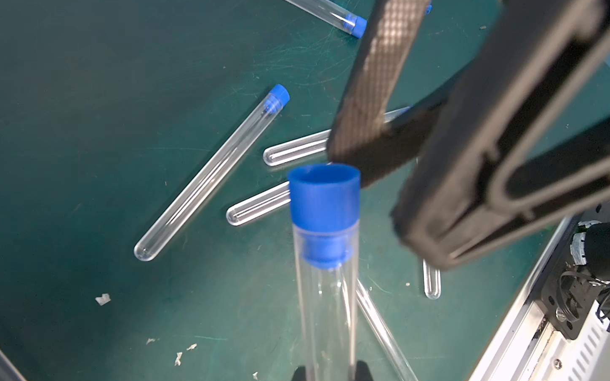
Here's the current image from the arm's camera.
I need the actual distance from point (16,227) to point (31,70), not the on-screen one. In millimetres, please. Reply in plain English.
~95 mm
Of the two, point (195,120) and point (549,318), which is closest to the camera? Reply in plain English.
point (195,120)
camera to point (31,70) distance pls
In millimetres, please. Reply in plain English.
Looks like 202 mm.
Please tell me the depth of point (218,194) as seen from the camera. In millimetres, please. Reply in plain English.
It's roughly 217 mm from the lens.
